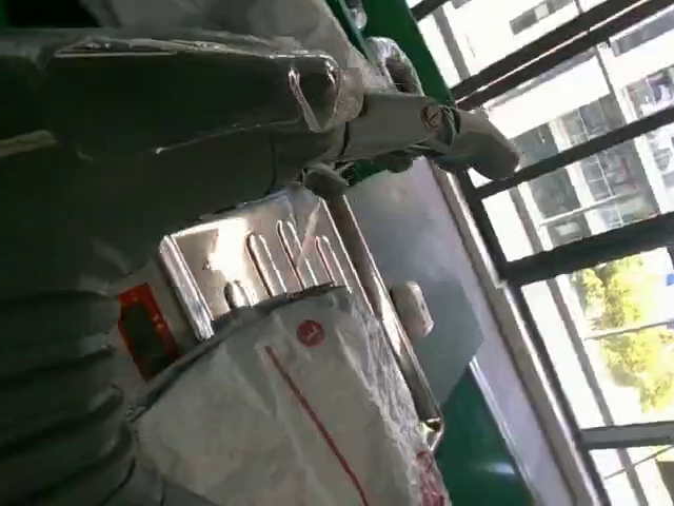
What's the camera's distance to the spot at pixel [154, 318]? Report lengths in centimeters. 30.0 centimeters
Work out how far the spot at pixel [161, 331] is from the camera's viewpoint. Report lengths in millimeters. 301 millimeters
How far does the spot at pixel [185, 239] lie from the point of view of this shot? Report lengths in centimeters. 32.1 centimeters
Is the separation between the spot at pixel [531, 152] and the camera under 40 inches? no
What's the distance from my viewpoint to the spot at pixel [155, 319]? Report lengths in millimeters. 300 millimeters
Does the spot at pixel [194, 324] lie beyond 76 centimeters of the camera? no
